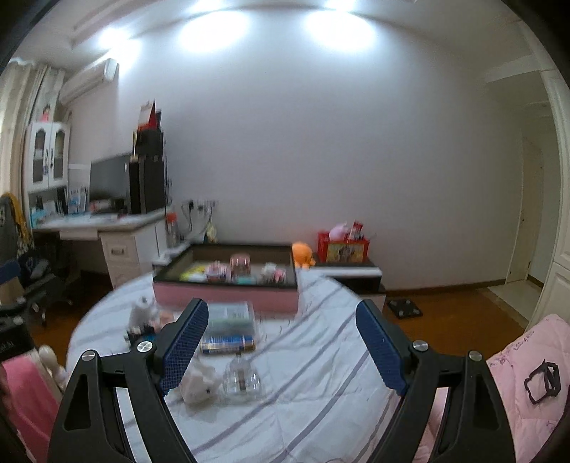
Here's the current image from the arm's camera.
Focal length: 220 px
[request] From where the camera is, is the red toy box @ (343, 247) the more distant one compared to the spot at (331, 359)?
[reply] yes
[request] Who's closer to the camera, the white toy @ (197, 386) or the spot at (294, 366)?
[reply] the white toy @ (197, 386)
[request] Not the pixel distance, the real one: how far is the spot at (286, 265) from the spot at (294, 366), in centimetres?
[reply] about 34.3 centimetres
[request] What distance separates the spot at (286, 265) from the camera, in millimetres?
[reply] about 581 millimetres
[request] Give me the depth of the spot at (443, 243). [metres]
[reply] about 1.592 metres
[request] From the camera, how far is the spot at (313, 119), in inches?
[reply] about 52.5 inches
